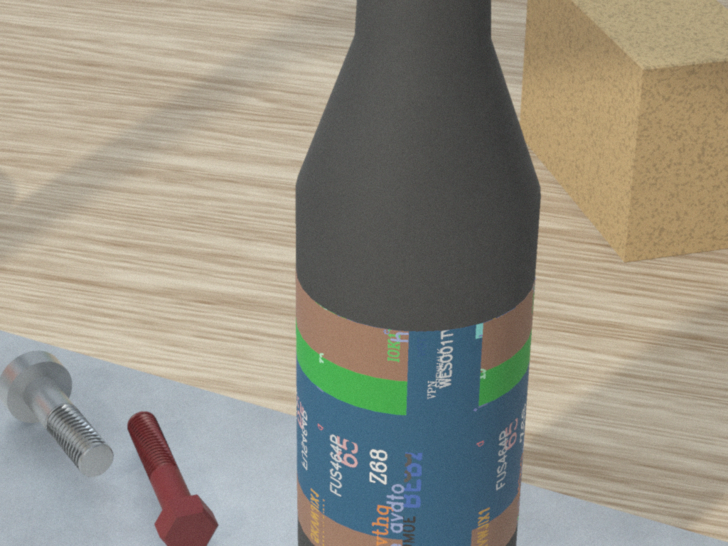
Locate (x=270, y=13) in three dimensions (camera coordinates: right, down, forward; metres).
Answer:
(-0.048, -0.134, 0.926)

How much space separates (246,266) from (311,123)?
0.435ft

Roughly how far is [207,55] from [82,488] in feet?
1.186

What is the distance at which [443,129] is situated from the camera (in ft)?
1.342

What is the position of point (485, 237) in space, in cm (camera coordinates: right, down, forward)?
(2.8, -0.8, 41.7)

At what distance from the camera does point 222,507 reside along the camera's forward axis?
55.2 centimetres

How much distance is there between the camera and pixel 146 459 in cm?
55.6

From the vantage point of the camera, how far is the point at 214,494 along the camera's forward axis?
1.831 ft

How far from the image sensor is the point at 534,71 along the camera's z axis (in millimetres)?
775

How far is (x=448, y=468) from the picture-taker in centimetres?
44.7

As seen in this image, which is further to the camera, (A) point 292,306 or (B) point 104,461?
(A) point 292,306

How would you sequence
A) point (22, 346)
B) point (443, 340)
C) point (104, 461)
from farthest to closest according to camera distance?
point (22, 346)
point (104, 461)
point (443, 340)

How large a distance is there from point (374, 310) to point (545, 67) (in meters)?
0.358

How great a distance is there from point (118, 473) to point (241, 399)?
67 millimetres

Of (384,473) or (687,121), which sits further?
(687,121)

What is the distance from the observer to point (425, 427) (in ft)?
1.440

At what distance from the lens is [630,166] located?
0.686 metres
